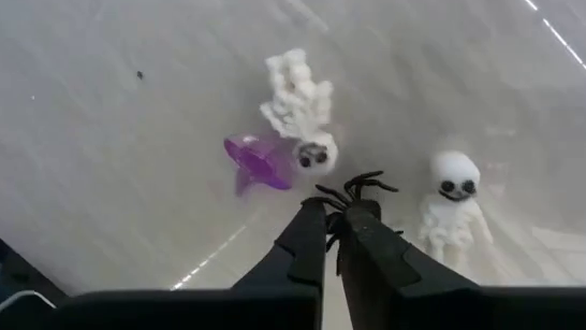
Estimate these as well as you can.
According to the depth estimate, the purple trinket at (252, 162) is 10.7 centimetres from the camera.
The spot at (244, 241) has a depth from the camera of 12.3 centimetres.
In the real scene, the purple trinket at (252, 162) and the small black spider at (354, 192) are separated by 3.2 centimetres, point to point.
